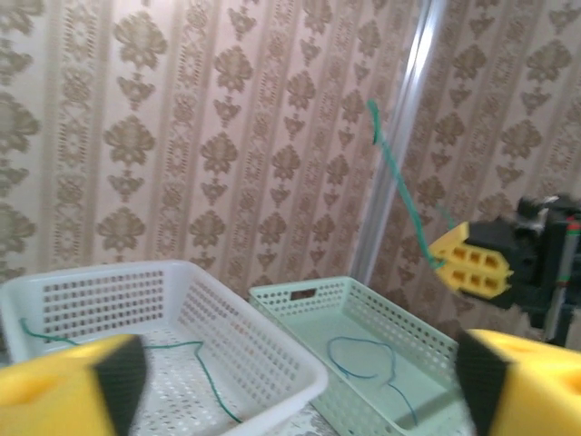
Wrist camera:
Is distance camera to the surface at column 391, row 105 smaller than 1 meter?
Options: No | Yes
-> Yes
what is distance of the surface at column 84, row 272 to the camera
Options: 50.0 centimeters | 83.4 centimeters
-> 50.0 centimeters
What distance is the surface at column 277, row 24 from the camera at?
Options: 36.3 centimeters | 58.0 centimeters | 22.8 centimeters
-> 58.0 centimeters
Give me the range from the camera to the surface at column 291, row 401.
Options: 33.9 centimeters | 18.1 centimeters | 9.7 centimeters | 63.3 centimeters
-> 33.9 centimeters
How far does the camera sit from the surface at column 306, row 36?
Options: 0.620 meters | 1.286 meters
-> 0.620 meters
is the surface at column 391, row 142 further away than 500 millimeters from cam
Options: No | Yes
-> Yes
